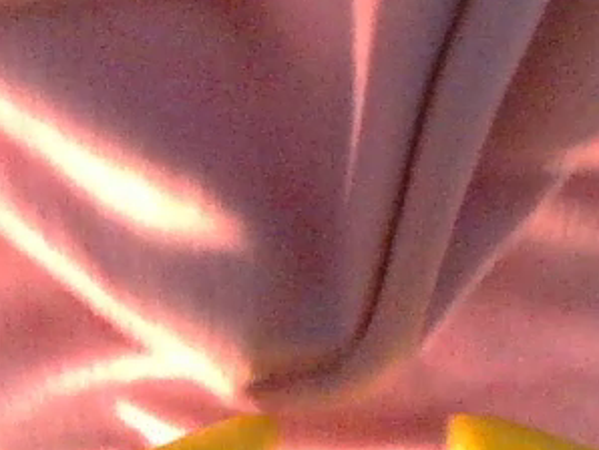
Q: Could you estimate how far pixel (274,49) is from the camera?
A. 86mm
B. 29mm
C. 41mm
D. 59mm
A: A
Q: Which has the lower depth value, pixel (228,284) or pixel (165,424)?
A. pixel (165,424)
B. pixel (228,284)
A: B
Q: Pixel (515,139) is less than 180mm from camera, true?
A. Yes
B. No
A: A
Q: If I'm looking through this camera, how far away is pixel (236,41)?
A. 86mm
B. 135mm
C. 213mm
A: A
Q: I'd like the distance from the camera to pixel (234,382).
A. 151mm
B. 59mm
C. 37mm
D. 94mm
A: D
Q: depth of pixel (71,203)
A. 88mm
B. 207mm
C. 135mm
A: A
